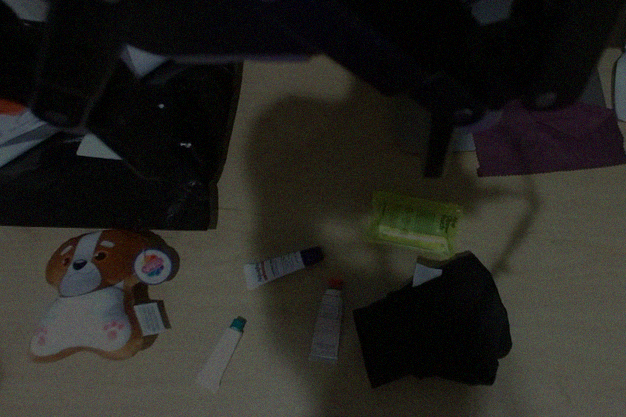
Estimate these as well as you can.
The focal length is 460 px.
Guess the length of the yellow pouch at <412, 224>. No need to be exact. 3 inches
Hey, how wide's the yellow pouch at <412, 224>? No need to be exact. 2 inches
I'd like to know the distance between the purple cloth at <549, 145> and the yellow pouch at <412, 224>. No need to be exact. 7 inches
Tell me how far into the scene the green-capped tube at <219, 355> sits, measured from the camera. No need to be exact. 18 inches
